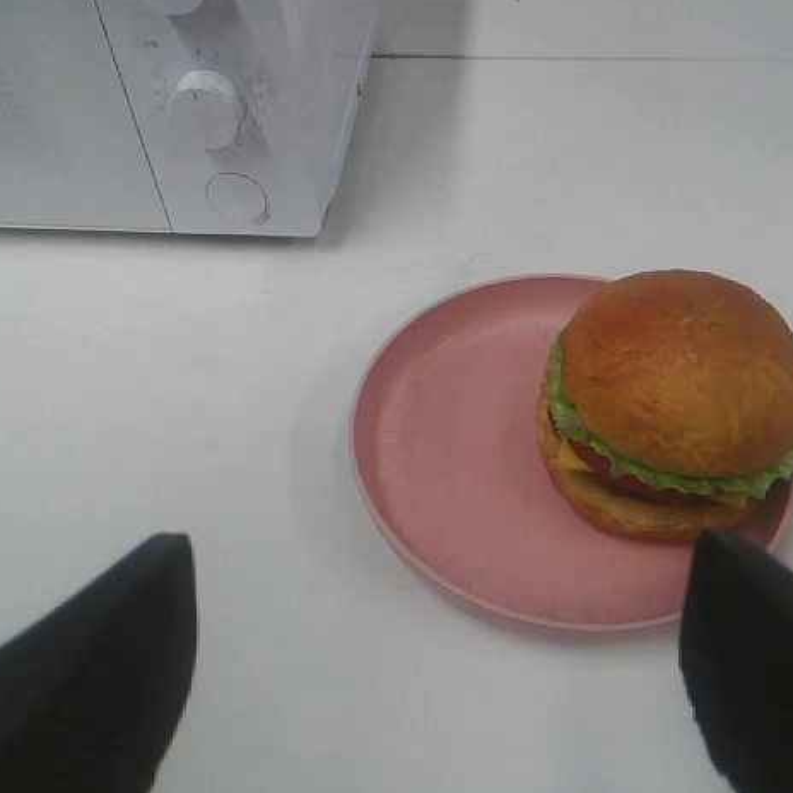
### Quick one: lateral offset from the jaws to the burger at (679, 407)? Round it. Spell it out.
Right ten centimetres.

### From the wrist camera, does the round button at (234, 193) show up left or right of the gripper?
Left.

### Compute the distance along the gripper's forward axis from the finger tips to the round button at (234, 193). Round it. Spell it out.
Forty-one centimetres.

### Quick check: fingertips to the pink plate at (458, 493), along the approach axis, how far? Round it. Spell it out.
Twenty-six centimetres.

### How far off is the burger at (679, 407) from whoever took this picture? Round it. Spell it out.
Thirty-four centimetres.

